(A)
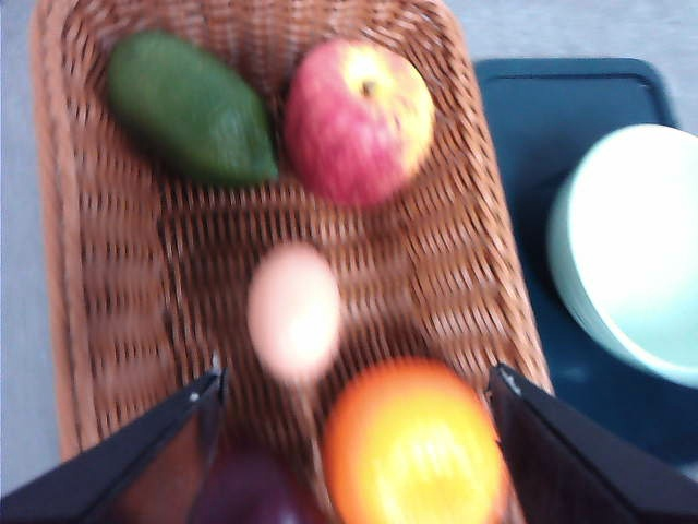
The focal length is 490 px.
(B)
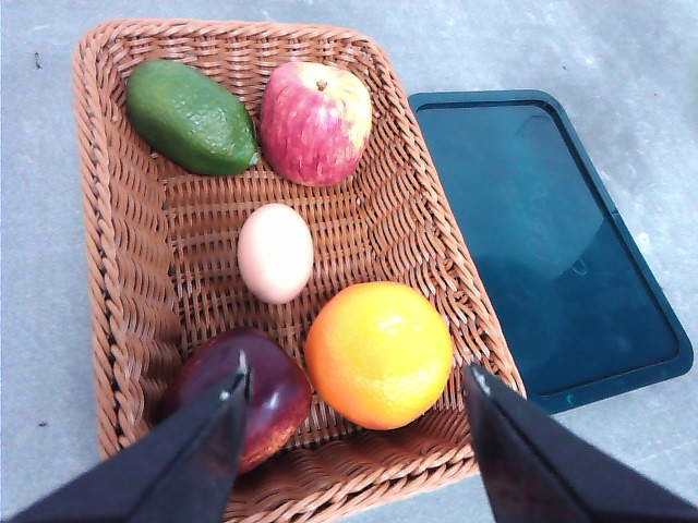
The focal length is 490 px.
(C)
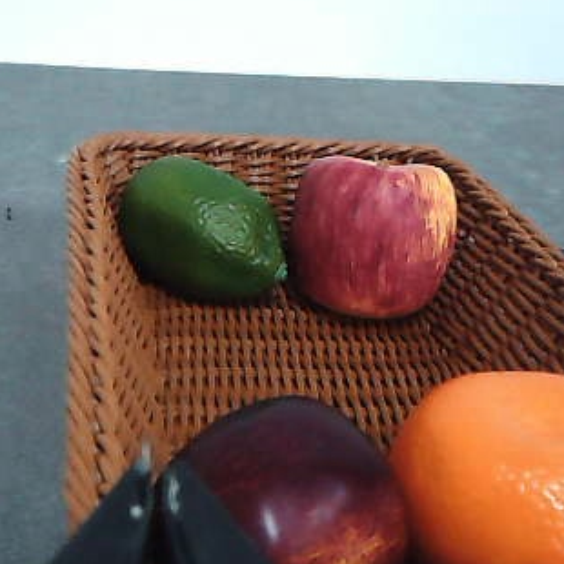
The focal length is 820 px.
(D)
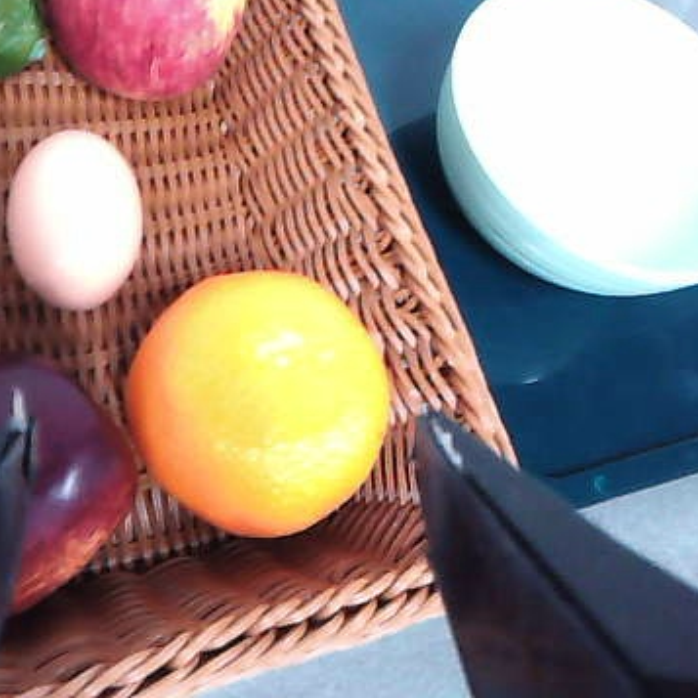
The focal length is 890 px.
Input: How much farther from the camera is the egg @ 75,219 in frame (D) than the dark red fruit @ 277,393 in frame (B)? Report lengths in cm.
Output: 5.1
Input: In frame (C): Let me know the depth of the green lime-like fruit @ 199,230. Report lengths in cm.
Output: 35.3
